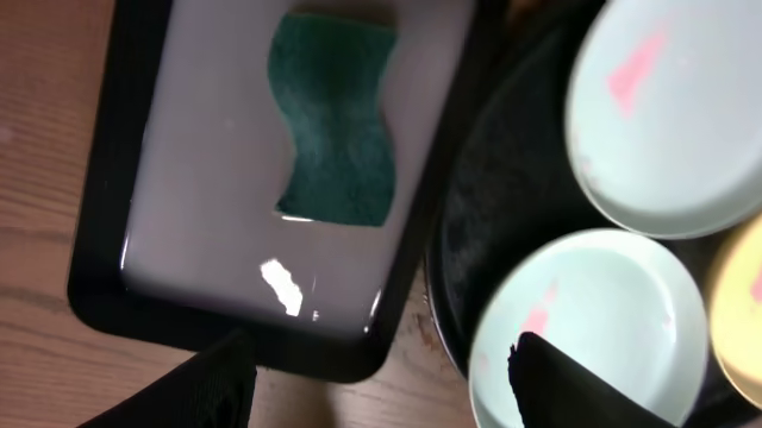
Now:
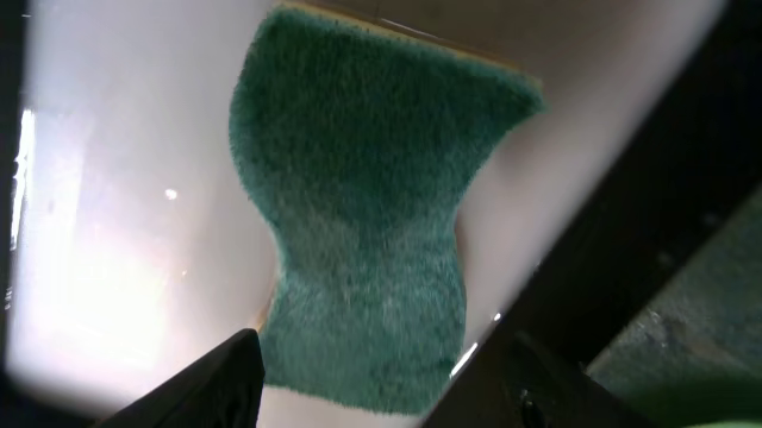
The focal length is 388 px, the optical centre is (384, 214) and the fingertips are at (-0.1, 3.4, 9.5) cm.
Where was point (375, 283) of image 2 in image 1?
[343, 135]
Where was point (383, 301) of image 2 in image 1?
[348, 147]
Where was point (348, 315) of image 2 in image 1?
[332, 158]
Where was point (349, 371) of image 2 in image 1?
[337, 196]
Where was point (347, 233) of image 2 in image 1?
[326, 109]
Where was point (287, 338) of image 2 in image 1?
[301, 183]
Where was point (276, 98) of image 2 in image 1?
[287, 50]
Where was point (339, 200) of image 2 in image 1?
[320, 92]
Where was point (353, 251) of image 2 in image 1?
[330, 118]
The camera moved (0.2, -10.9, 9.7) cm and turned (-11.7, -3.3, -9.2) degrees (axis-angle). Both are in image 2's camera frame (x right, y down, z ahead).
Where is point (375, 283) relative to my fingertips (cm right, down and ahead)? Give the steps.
Match in image 1: (343, 135)
Lens distortion: small
With the camera's turn undone = (343, 135) rotated by (11.7, 3.3, 9.2) degrees = (384, 44)
Shift in y = 44 - 283 = -239 px
Pixels from centre = 44 - 214 = -170 px
Depth = (focal length × move down - pixels from centre × move ahead) / shift = (388 × (-10.9) - (-170) × 9.7) / (-239) = (-4229.2 - (-1649)) / (-239) = -2580.2 / (-239) = 10.8 cm
Right of the camera = (x - centre x) × depth / focal length = (375 - 384) × 10.8 / 388 = -0.3 cm
Down from the camera = (y - centre y) × depth / focal length = (283 - 214) × 10.8 / 388 = 1.9 cm
Offset = (right, down, depth) - fingertips = (-0.3, 1.9, 10.8) - (-0.1, 3.4, 9.5) = (-0.2, -1.5, 1.3) cm
If I closed now, would that point be between the fingertips? no
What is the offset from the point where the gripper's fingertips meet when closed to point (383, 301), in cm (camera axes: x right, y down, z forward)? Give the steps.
Match in image 1: (348, 147)
Lens distortion: small
With the camera's turn undone = (348, 147) rotated by (11.7, 3.3, 9.2) degrees = (387, 58)
Shift in y = 58 - 301 = -243 px
Pixels from centre = 58 - 214 = -156 px
Depth = (focal length × move down - pixels from centre × move ahead) / shift = (388 × (-10.9) - (-156) × 9.7) / (-243) = (-4229.2 - (-1513.2)) / (-243) = -2716 / (-243) = 11.2 cm
Right of the camera = (x - centre x) × depth / focal length = (383 - 384) × 11.2 / 388 = 0.0 cm
Down from the camera = (y - centre y) × depth / focal length = (301 - 214) × 11.2 / 388 = 2.5 cm
Offset = (right, down, depth) - fingertips = (0.0, 2.5, 11.2) - (-0.1, 3.4, 9.5) = (0.1, -0.9, 1.7) cm
If I closed now, would that point be between the fingertips? no
